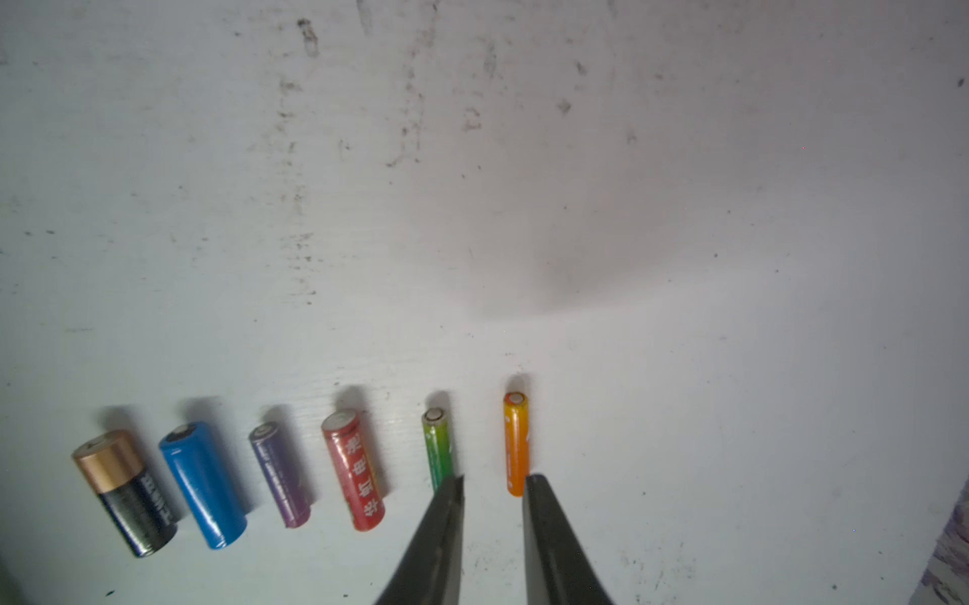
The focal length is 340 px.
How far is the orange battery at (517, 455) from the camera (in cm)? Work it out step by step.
Physical size ~ 4.6 cm
Edge pixels: (515, 391), (519, 497)
Size in pixels = sqrt((519 - 515)**2 + (497 - 391)**2) = 106 px
Distance = focal length * physical size / size in pixels = 340 * 4.6 / 106 = 14.8 cm
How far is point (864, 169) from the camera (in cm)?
12.6
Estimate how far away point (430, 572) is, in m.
0.063
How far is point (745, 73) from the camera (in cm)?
11.3
